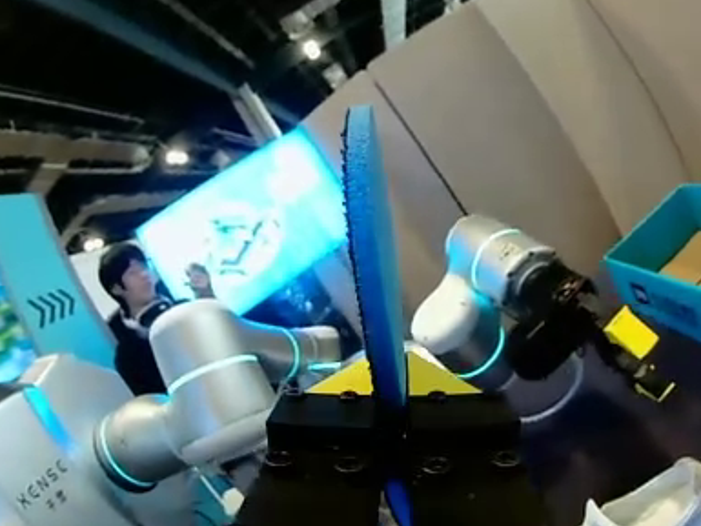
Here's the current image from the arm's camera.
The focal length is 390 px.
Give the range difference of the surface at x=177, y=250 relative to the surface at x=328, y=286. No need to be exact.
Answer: Approximately -0.6 meters.
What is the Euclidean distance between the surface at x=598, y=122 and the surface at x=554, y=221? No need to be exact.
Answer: Approximately 0.6 meters.
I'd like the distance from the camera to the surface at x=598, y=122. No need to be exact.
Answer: Approximately 1.6 meters.
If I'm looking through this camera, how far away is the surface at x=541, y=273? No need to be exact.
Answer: Approximately 0.4 meters.
